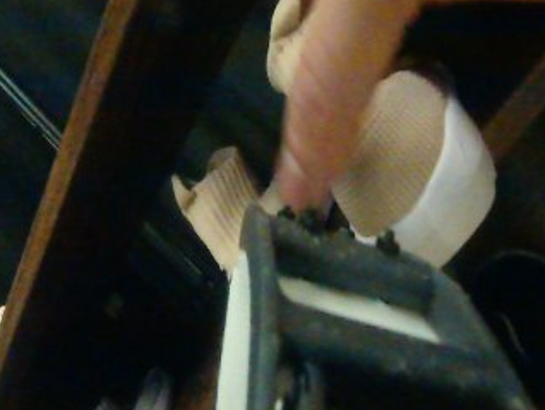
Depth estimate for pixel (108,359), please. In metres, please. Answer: about 0.40 metres
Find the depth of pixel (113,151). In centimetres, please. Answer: about 24 centimetres
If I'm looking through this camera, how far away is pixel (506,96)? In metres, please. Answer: about 0.15 metres
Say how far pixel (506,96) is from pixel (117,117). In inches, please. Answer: about 6 inches
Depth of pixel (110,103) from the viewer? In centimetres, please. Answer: about 21 centimetres
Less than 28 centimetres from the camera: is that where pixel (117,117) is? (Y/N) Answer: Y
